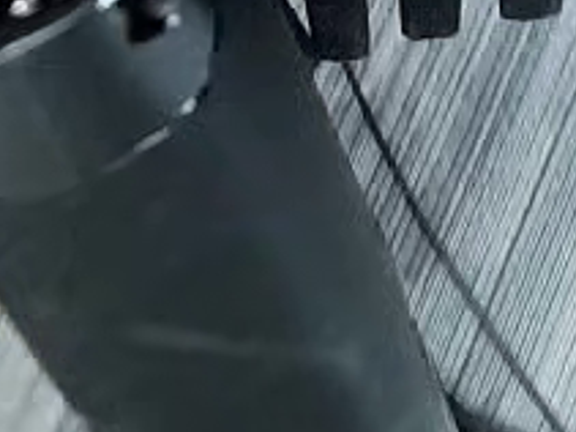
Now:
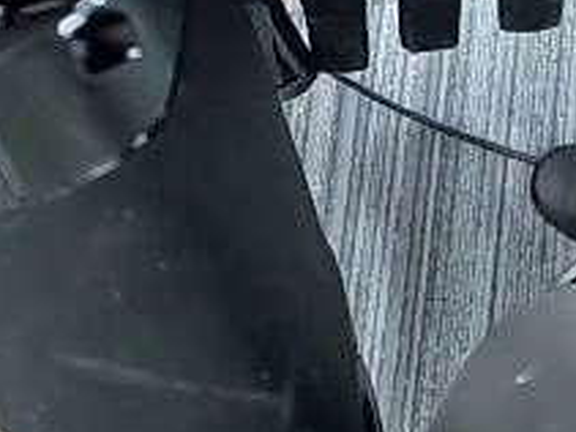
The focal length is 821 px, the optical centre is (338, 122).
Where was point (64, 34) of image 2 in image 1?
moved
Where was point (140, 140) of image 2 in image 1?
on the gripper
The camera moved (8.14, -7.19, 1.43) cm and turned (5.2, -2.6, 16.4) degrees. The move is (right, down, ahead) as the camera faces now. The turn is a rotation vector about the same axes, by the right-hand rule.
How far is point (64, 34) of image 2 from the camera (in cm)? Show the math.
Match in image 1: it moved, so can't triangulate
Estimated depth ≈ 5.3 cm
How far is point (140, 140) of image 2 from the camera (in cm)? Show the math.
Match in image 1: it moves with the camera, so can't triangulate
Estimated depth ≈ 5.8 cm
